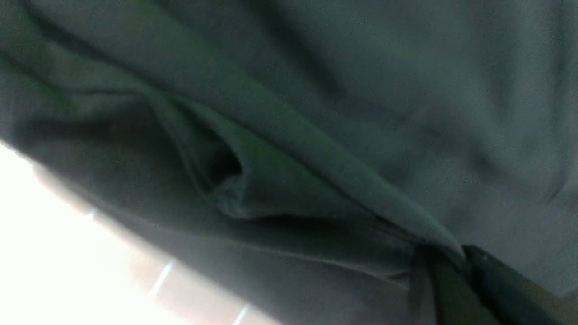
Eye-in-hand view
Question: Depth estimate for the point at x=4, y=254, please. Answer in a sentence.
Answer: Looking through the camera, the point at x=4, y=254 is about 7.7 inches away.

